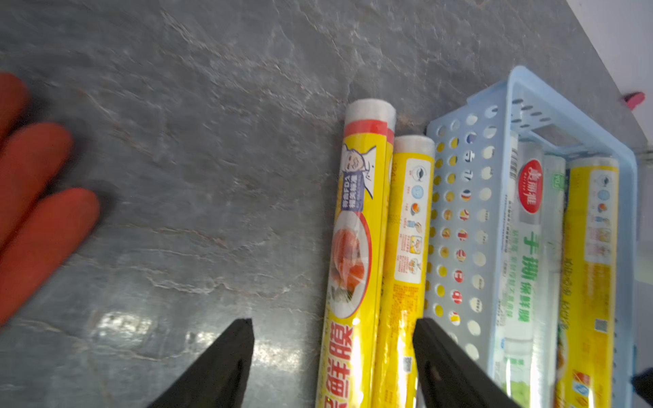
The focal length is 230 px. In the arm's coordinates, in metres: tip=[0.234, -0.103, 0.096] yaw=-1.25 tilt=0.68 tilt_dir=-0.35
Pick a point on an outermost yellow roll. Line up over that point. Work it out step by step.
Outermost yellow roll: pixel (586, 329)
Spot straight below the gripper: (277, 278)
Error right in the picture: about 0.286 m
Error up in the picture: about -0.063 m
Picture right, in the arm's axes = (cos(yaw), sin(yaw)) = (cos(-1.25), sin(-1.25)) = (0.315, -0.949)
Picture up, in the arm's axes = (-sin(yaw), cos(yaw)) = (0.949, 0.315)
Move = error right * picture right + error up * picture up = 0.286 * (0.315, -0.949) + (-0.063) * (0.949, 0.315) = (0.030, -0.291) m
Goal = tip + move = (0.234, -0.103) + (0.030, -0.291) = (0.264, -0.394) m
Length of the move = sqrt(0.030^2 + (-0.291)^2) = 0.293 m
Lined up already (within 0.02 m)? 0.293 >= 0.02, so no
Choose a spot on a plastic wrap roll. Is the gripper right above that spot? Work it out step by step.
Plastic wrap roll: pixel (364, 179)
Spot straight below the gripper: (277, 278)
Error right in the picture: about 0.050 m
Error up in the picture: about 0.068 m
Picture right, in the arm's axes = (cos(yaw), sin(yaw)) = (cos(-1.25), sin(-1.25)) = (0.315, -0.949)
Picture up, in the arm's axes = (-sin(yaw), cos(yaw)) = (0.949, 0.315)
Move = error right * picture right + error up * picture up = 0.050 * (0.315, -0.949) + 0.068 * (0.949, 0.315) = (0.080, -0.026) m
Goal = tip + move = (0.234, -0.103) + (0.080, -0.026) = (0.314, -0.129) m
Length of the move = sqrt(0.080^2 + (-0.026)^2) = 0.084 m
Lined up (within 0.02 m)? 0.084 >= 0.02, so no
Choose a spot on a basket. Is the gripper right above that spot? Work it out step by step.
Basket: pixel (520, 105)
Spot straight below the gripper: (277, 278)
Error right in the picture: about 0.187 m
Error up in the picture: about 0.130 m
Picture right, in the arm's axes = (cos(yaw), sin(yaw)) = (cos(-1.25), sin(-1.25)) = (0.315, -0.949)
Picture up, in the arm's axes = (-sin(yaw), cos(yaw)) = (0.949, 0.315)
Move = error right * picture right + error up * picture up = 0.187 * (0.315, -0.949) + 0.130 * (0.949, 0.315) = (0.182, -0.137) m
Goal = tip + move = (0.234, -0.103) + (0.182, -0.137) = (0.416, -0.240) m
Length of the move = sqrt(0.182^2 + (-0.137)^2) = 0.228 m
Lined up (within 0.02 m)? 0.228 >= 0.02, so no
